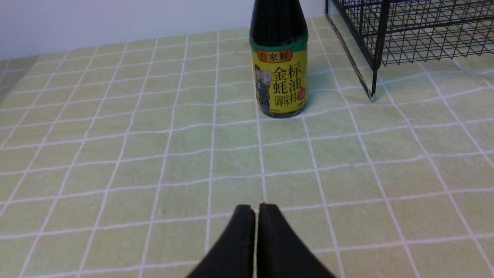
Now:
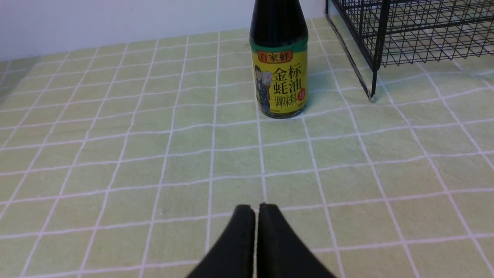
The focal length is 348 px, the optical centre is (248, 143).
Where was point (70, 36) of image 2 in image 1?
[69, 35]
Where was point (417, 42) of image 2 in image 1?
[417, 41]
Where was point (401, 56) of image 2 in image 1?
[401, 55]
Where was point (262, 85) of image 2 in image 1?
[262, 85]
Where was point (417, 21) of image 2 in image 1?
[418, 20]
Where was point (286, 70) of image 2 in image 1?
[286, 69]
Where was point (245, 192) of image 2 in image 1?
[245, 192]
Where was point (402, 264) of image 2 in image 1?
[402, 264]
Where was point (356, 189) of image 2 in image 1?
[357, 188]
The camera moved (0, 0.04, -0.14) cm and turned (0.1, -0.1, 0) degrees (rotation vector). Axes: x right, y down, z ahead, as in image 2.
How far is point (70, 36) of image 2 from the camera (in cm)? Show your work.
Match in image 1: (69, 35)
Lens distortion: small
Corrected for the turn = (69, 35) rotated by (-0.1, 0.1, 0) degrees = (70, 36)
Disparity in x = 70 - 70 = 0 px, too small to triangulate
Estimated depth: about 54.4 cm
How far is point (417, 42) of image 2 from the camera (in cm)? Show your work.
Match in image 1: (417, 41)
Lens distortion: small
Corrected for the turn = (417, 41) rotated by (-0.1, 0.1, 0) degrees = (418, 42)
Disparity in x = 418 - 417 = 1 px, too small to triangulate
Estimated depth: about 45.1 cm
